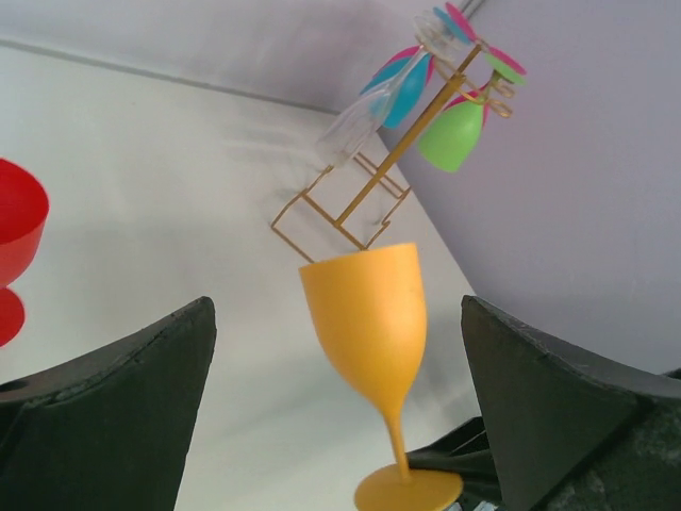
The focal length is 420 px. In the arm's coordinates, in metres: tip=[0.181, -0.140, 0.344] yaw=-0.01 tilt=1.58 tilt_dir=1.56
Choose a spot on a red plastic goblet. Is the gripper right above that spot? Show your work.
Red plastic goblet: pixel (25, 204)
Going straight down, the gripper lands at: (129, 483)
Offset right in the image ≈ -0.145 m
Offset up in the image ≈ 0.137 m
Image right, in the arm's axes = (cos(yaw), sin(yaw)) = (cos(-0.01), sin(-0.01)) = (1.000, -0.010)
Image up, in the arm's axes = (-sin(yaw), cos(yaw)) = (0.010, 1.000)
Move = offset right × image right + offset up × image up = -0.145 × (1.000, -0.010) + 0.137 × (0.010, 1.000) = (-0.144, 0.138) m
Goal = tip + move = (0.181, -0.140) + (-0.144, 0.138) = (0.037, -0.002) m
Length of the move = √((-0.144)² + 0.138²) = 0.199 m
Lined up (within 0.02 m)? 0.199 ≥ 0.02, so no
